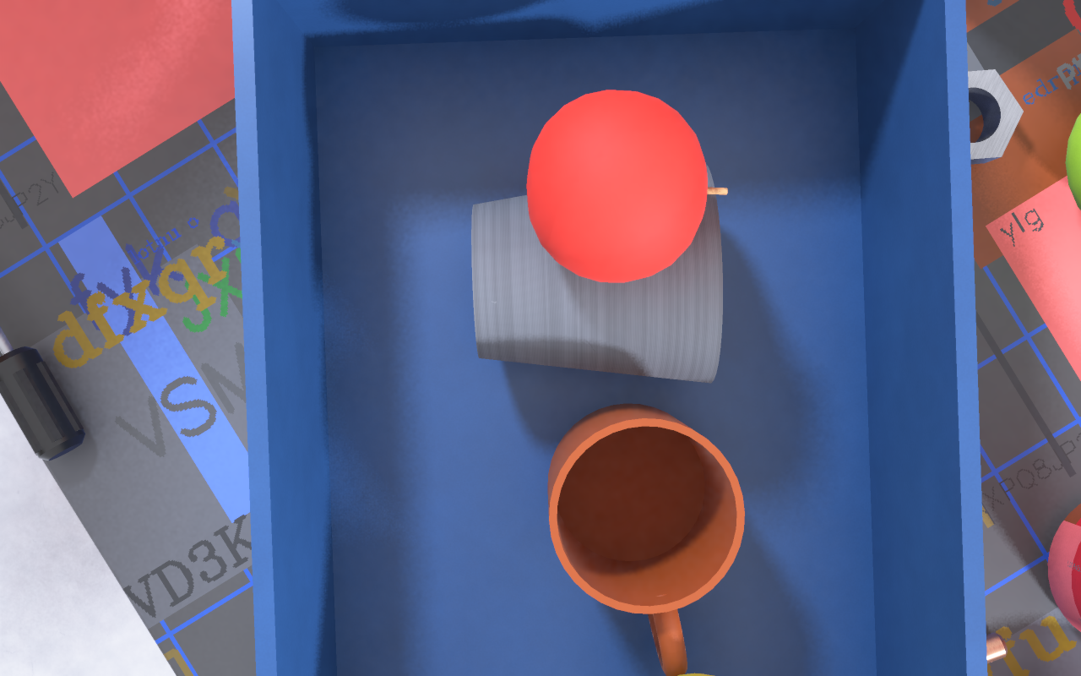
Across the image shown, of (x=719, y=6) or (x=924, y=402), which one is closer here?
(x=924, y=402)

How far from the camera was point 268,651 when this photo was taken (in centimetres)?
42.1

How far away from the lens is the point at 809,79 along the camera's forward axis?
53.6 cm

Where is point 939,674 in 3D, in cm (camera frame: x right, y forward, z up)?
(15.2, 45.0, -12.8)

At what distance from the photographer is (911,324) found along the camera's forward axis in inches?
18.47

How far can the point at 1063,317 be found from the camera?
0.54 m

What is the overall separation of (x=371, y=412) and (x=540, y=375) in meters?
0.08

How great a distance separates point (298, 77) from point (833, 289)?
0.25 m

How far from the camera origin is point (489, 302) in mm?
460

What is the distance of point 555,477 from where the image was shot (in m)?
0.46

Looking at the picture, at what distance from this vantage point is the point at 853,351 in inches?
21.13

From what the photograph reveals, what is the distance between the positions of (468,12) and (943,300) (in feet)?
0.72

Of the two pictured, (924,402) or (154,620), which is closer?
(924,402)

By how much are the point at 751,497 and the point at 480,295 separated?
16.8 cm

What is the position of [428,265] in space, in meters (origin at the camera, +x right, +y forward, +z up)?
(-0.051, 0.537, 0.033)

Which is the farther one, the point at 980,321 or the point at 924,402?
the point at 980,321

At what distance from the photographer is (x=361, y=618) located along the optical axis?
0.54m
